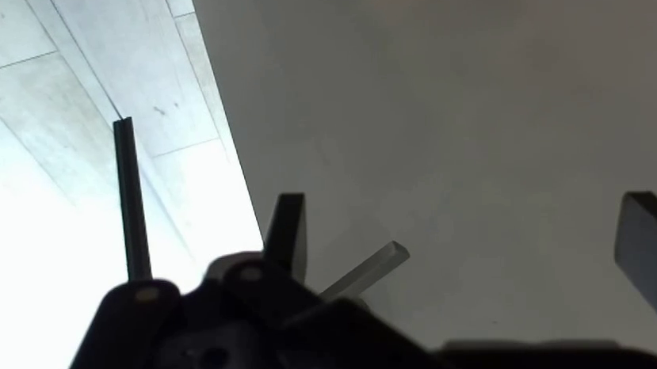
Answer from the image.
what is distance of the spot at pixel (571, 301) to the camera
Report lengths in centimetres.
40.2 cm from the camera.
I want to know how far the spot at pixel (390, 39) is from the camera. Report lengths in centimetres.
Roughly 54.1 cm.
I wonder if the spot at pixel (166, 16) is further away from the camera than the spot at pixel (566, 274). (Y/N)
Y
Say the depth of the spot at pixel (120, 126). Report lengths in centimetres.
About 110.7 cm.
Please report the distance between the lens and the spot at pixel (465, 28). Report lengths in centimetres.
Close to 47.8 cm.
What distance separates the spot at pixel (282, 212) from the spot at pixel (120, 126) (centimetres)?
104.1 cm or so.
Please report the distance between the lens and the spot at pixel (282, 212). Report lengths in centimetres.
Maybe 14.5 cm.
